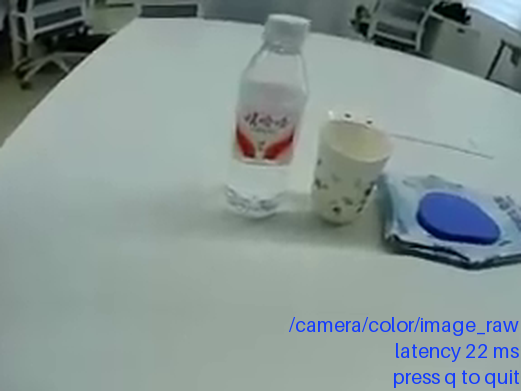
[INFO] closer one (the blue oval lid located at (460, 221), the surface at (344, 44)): the blue oval lid located at (460, 221)
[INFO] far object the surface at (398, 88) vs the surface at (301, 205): the surface at (398, 88)
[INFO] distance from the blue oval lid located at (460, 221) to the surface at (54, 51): 327.2 cm
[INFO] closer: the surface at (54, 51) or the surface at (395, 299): the surface at (395, 299)
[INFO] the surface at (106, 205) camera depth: 34.3 cm
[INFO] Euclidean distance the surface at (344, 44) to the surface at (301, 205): 75.0 cm
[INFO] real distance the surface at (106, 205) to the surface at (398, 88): 62.7 cm
